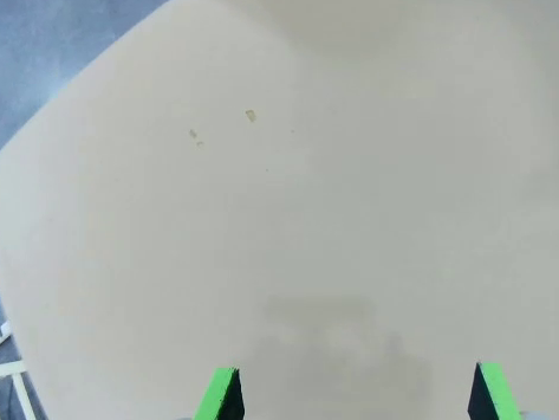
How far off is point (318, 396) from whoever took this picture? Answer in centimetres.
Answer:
32.6cm, roughly.
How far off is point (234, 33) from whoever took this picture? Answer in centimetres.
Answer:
39.6cm, roughly.
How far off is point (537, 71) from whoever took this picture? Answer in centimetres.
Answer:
31.4cm, roughly.
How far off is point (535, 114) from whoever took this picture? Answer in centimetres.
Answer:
31.0cm, roughly.
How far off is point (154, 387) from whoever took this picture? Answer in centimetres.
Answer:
36.7cm, roughly.
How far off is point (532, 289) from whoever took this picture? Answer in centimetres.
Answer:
29.3cm, roughly.
